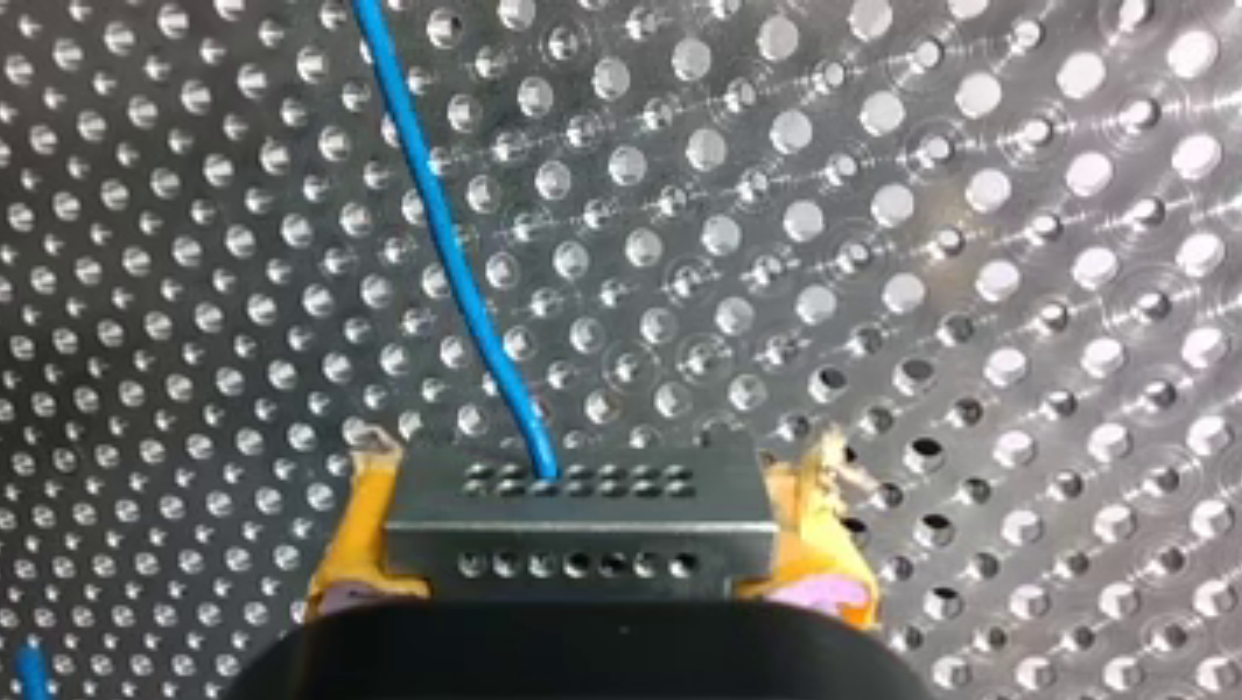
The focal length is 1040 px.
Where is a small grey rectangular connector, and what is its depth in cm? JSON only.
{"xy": [652, 526], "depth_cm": 11.4}
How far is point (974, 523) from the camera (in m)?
0.256
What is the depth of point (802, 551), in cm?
12.0
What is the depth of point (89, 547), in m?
0.375
